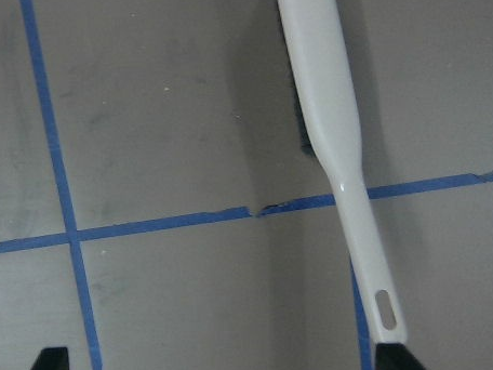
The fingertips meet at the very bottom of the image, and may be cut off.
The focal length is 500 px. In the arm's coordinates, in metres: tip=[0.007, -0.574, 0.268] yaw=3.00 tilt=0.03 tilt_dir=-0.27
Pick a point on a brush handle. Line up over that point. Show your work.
Brush handle: at (308, 12)
Going straight down, the gripper lands at: (208, 215)
Offset right in the image: about 0.072 m
Offset up in the image: about 0.154 m
Image right, in the arm's axes = (cos(yaw), sin(yaw)) = (cos(3.00), sin(3.00)) = (-0.990, 0.141)
Image up, in the arm's axes = (-sin(yaw), cos(yaw)) = (-0.141, -0.990)
Move = offset right * image right + offset up * image up = 0.072 * (-0.990, 0.141) + 0.154 * (-0.141, -0.990) = (-0.093, -0.142) m
Goal = tip + move = (0.007, -0.574) + (-0.093, -0.142) = (-0.086, -0.716) m
Length of the move = sqrt((-0.093)^2 + (-0.142)^2) = 0.170 m
Lined up to begin with (within 0.02 m)? 0.170 >= 0.02, so no
